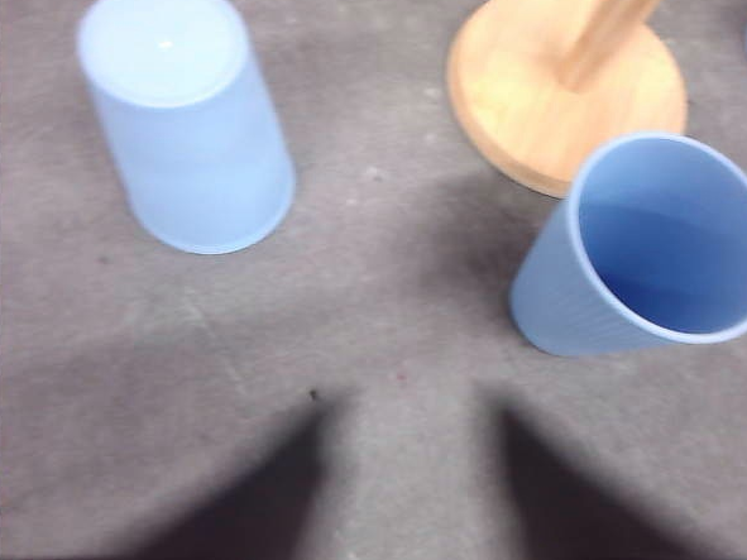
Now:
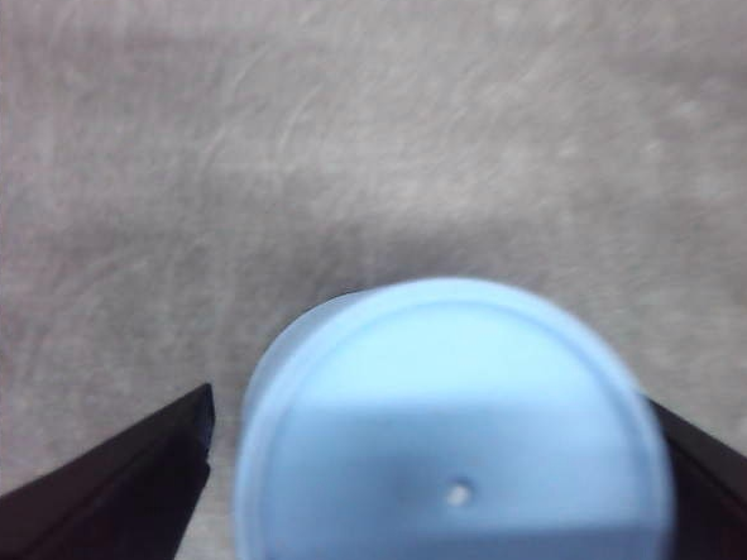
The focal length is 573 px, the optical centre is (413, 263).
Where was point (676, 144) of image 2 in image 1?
[357, 5]
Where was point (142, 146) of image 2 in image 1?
[31, 69]
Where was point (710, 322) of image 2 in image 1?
[397, 91]
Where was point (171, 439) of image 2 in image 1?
on the gripper
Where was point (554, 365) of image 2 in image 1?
[200, 0]
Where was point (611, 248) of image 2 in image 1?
[330, 65]
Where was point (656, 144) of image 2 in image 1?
[345, 7]
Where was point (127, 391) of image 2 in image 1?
[56, 193]
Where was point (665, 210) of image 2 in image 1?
[358, 40]
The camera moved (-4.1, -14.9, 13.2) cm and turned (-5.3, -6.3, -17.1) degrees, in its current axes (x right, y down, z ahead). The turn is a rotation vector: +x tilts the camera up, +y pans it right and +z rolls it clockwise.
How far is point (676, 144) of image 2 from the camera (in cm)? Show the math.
In image 1: (357, 5)
Lens distortion: small
Without the rotation = (357, 5) rotated by (5.3, 6.3, 17.1) degrees = (509, -58)
Shift in y = -58 − 144 = -202 px
Pixels from centre = -58 − 263 = -321 px
Depth = (focal length × move down − pixels from centre × move ahead) ÷ shift = (573 × (-14.9) − (-321) × 13.2) ÷ (-202) = (-8537.7 − (-4237.2)) ÷ (-202) = -4300.5 ÷ (-202) = 21.3 cm
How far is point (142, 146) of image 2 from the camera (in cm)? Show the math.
In image 1: (31, 69)
Lens distortion: small
Without the rotation = (31, 69) rotated by (5.3, 6.3, 17.1) degrees = (180, -73)
Shift in y = -73 − 146 = -219 px
Pixels from centre = -73 − 263 = -336 px
Depth = (focal length × move down − pixels from centre × move ahead) ÷ shift = (573 × (-14.9) − (-336) × 13.2) ÷ (-219) = (-8537.7 − (-4435.2)) ÷ (-219) = -4102.5 ÷ (-219) = 18.7 cm
